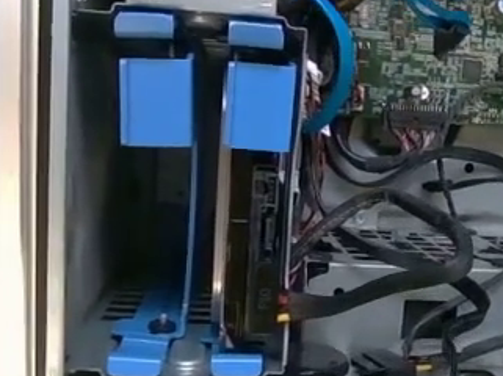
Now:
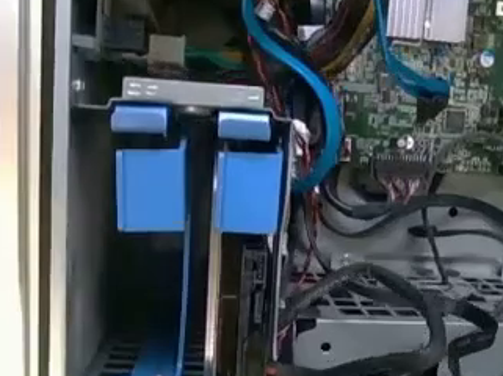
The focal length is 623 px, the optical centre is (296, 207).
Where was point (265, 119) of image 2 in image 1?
[278, 27]
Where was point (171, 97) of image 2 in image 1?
[178, 3]
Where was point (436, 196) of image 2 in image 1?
[452, 149]
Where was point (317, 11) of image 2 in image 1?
out of view
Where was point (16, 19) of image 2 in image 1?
out of view
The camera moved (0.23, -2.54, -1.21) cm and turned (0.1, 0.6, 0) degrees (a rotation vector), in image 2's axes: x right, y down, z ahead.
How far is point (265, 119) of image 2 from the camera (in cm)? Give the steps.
Match in image 1: (278, 27)
Lens distortion: small
Corrected for the turn = (278, 27) rotated by (-0.1, -0.6, 0) degrees = (271, 28)
Shift in y = 28 - 119 = -91 px
Pixels from centre = 28 - 207 = -179 px
Depth = (focal length * move down - pixels from centre * move ahead) / shift = (623 * (-2.54) - (-179) * (-1.21)) / (-91) = (-1582.42 - 216.59) / (-91) = -1799.01 / (-91) = 19.8 cm
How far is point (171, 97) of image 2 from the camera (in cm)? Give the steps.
Match in image 1: (178, 3)
Lens distortion: small
Corrected for the turn = (178, 3) rotated by (-0.1, -0.6, 0) degrees = (171, 4)
Shift in y = 4 - 97 = -93 px
Pixels from centre = 4 - 207 = -203 px
Depth = (focal length * move down - pixels from centre * move ahead) / shift = (623 * (-2.54) - (-203) * (-1.21)) / (-93) = (-1582.42 - 245.63) / (-93) = -1828.05 / (-93) = 19.7 cm
